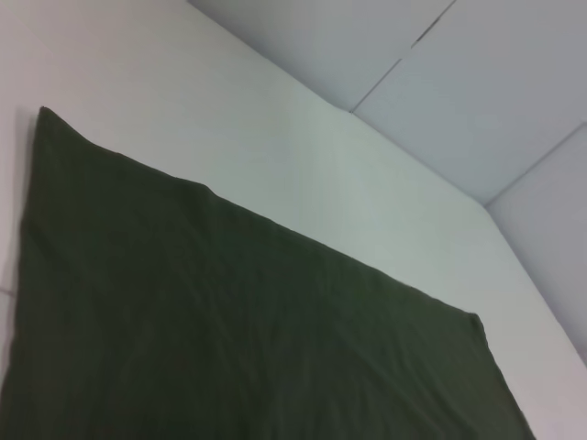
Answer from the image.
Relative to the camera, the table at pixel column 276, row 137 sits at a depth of 63.0 centimeters.
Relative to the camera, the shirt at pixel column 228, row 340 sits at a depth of 34.9 centimeters.
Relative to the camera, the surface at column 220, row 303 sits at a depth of 36.7 centimeters.
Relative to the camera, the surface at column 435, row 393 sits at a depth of 47.2 centimeters.
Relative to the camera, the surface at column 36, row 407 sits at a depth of 24.1 centimeters.
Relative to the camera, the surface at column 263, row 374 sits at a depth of 35.0 centimeters.
